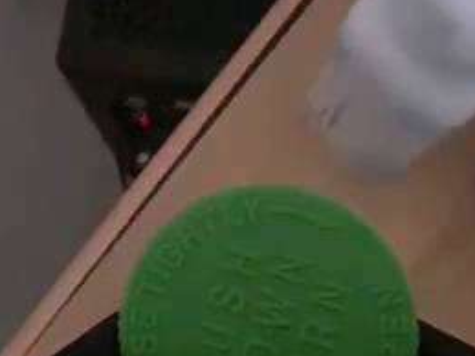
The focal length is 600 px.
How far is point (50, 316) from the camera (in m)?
0.175
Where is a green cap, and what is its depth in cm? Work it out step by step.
Position in the image: (268, 323)
Edge pixels: (121, 336), (415, 336)
Apparent size = 415 − 121 = 294 px
Actual size ≈ 4.2 cm
Distance = focal length × actual size / apparent size = 600 × 4.2 / 294 = 8.6 cm
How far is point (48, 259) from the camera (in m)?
1.090
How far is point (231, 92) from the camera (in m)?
0.189
